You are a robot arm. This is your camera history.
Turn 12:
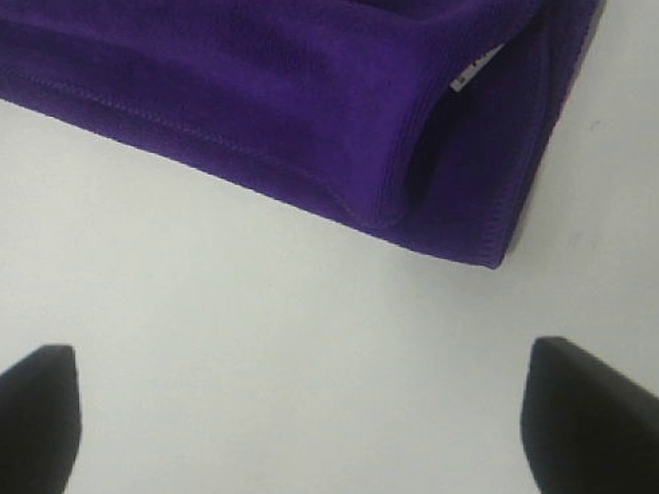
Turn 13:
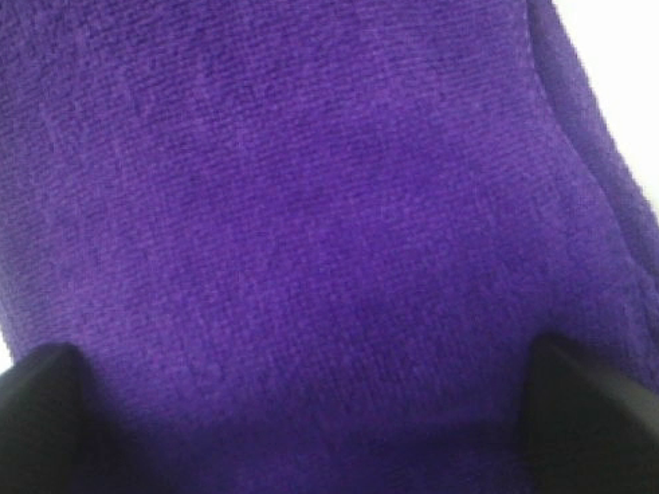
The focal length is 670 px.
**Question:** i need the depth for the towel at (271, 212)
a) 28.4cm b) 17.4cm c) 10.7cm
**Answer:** c) 10.7cm

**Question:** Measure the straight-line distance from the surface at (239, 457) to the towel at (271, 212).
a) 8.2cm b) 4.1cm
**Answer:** b) 4.1cm

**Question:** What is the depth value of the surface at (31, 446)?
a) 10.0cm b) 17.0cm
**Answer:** a) 10.0cm

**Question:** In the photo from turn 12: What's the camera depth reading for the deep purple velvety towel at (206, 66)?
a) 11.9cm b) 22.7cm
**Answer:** b) 22.7cm

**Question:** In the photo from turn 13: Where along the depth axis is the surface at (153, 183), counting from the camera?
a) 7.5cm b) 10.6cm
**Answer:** b) 10.6cm

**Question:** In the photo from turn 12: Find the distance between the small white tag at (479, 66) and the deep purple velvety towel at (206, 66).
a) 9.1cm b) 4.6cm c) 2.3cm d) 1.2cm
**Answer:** a) 9.1cm

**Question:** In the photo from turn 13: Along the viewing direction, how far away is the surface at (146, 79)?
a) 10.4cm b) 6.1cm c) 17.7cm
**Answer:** a) 10.4cm

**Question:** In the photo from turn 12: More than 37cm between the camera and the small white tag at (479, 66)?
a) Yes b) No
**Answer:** b) No

